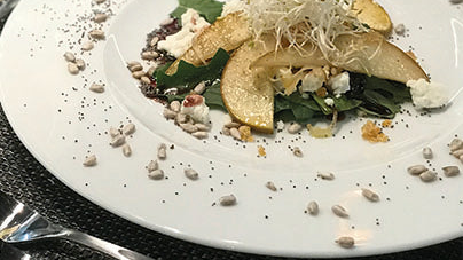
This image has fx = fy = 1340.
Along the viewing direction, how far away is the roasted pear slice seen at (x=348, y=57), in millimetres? Approximately 625 mm
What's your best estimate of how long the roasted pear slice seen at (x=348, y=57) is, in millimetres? Approximately 79 mm
